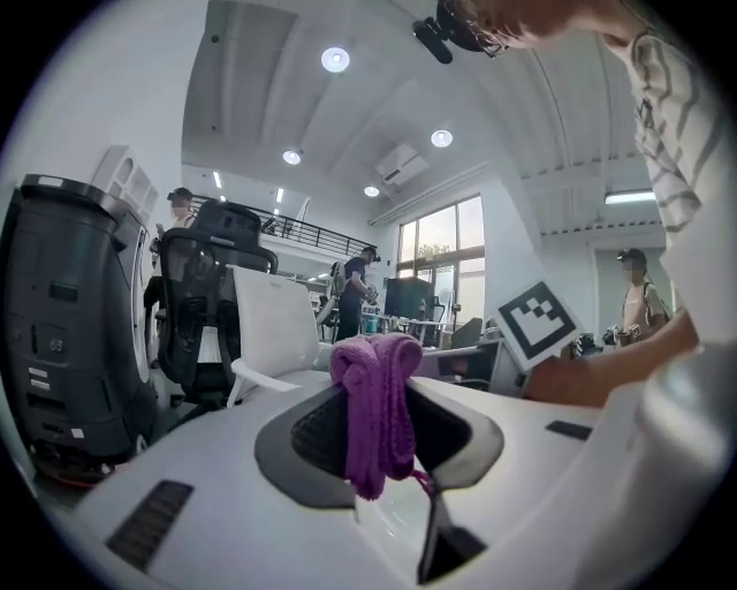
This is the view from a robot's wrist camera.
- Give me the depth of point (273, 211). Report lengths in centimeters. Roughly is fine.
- 565cm
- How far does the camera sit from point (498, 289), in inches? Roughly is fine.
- 136in
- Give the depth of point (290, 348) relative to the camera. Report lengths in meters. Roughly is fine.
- 0.73m
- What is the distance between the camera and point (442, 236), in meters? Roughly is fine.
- 5.24m
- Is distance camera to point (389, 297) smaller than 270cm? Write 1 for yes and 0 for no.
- 1
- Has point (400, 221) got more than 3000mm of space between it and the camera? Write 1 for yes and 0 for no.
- 1
